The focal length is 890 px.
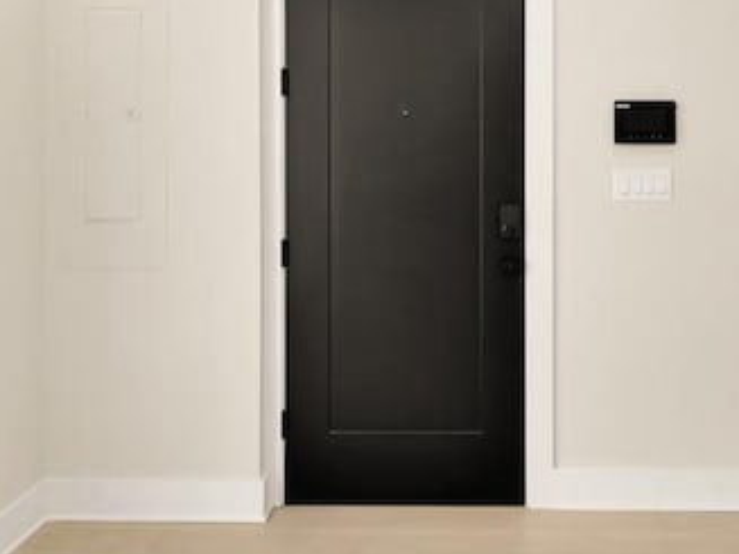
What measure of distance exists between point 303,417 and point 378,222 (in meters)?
0.81

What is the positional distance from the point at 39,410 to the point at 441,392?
1.50 metres

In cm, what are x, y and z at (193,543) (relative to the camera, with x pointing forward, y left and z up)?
(322, 61, -92)

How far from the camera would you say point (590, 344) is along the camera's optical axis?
341 centimetres

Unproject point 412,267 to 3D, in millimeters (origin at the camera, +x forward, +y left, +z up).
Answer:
(3450, -170, 38)

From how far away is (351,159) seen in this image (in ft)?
11.2

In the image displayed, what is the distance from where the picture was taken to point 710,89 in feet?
10.8

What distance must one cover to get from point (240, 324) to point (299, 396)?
37 cm

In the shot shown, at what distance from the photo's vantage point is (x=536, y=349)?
341 centimetres

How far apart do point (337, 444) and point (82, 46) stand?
70.9 inches

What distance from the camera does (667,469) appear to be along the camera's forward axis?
3.41m

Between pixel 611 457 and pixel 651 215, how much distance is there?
3.09 feet

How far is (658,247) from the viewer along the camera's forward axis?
336 centimetres

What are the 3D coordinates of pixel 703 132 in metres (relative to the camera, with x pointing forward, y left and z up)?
(3.31, -1.29, 0.55)

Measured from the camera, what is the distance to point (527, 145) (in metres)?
3.36

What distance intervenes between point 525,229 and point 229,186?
1140 mm

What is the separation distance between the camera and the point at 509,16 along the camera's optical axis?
3348mm

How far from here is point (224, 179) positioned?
11.0 ft
